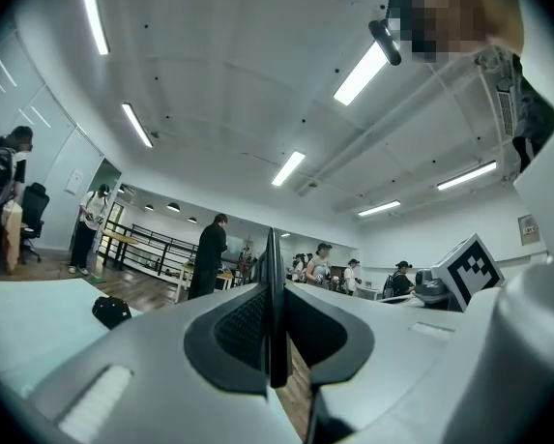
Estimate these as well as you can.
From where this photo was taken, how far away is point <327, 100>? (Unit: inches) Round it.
71
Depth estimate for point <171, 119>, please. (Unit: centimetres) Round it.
253
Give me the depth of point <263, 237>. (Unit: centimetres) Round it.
631
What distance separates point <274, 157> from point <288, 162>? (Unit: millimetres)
1343
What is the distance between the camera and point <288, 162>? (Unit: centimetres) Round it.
229
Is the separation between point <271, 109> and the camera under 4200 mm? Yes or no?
Yes
